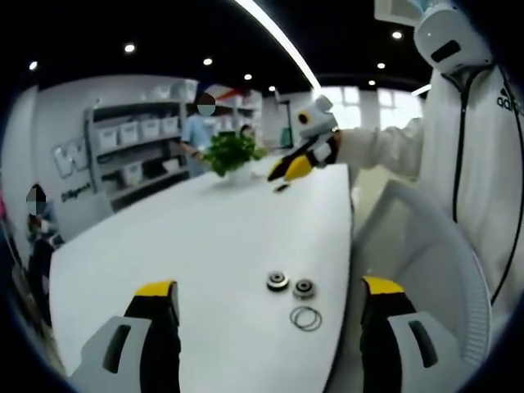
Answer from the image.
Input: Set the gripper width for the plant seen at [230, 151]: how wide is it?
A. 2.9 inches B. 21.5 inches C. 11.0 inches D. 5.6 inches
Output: C. 11.0 inches
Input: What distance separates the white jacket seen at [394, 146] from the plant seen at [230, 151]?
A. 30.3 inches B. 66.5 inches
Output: A. 30.3 inches
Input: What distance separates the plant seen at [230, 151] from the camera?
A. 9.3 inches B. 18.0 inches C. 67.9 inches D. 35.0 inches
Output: D. 35.0 inches
